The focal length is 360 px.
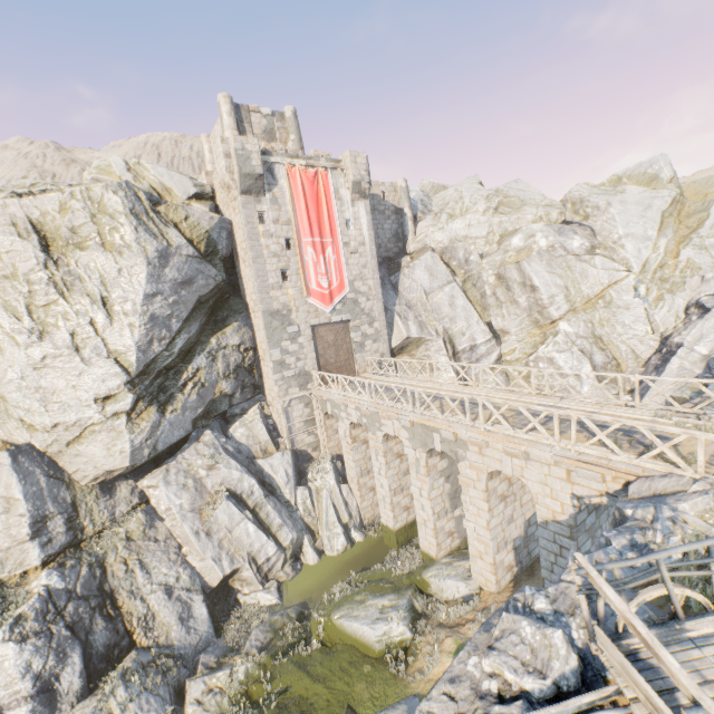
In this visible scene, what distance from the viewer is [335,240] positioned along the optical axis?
2330 centimetres

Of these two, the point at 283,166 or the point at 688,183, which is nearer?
the point at 283,166

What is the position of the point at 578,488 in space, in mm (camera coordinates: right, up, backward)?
(6281, -3718, -10125)

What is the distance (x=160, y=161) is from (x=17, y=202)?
241 feet

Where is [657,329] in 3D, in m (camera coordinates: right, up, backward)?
(19.13, 1.74, -22.72)

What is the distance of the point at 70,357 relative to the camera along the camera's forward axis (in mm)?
16094

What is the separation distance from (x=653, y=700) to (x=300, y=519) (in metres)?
18.7

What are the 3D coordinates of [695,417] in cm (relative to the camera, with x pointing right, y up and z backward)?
(1023, -184, -1079)

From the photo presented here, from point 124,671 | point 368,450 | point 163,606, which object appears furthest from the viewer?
point 368,450

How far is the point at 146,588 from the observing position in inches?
607

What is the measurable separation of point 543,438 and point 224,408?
16876 millimetres

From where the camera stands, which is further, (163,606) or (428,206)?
(428,206)

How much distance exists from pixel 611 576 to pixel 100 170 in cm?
2899

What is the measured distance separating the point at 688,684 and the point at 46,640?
60.5 feet

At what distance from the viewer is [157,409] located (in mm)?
17703

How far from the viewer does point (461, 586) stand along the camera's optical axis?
14.3 m

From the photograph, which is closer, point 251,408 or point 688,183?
point 251,408

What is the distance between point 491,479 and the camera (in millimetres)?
13102

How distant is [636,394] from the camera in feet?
39.3

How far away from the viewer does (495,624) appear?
5.23m

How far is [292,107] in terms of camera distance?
26.4m

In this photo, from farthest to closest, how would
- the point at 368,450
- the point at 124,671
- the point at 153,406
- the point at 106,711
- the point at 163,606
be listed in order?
the point at 368,450 > the point at 153,406 > the point at 163,606 > the point at 124,671 > the point at 106,711

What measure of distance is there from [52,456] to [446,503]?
59.8ft
